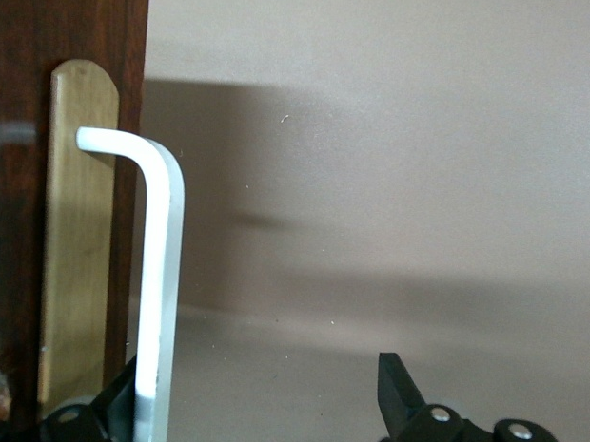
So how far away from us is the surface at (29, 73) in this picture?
10.9 centimeters
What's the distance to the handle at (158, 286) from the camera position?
10.9 centimeters
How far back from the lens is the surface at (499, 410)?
25.6 centimeters
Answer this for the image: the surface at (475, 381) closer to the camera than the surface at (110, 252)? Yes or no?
No
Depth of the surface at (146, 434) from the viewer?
11.8 centimeters
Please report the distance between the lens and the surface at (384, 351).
26.3 centimeters
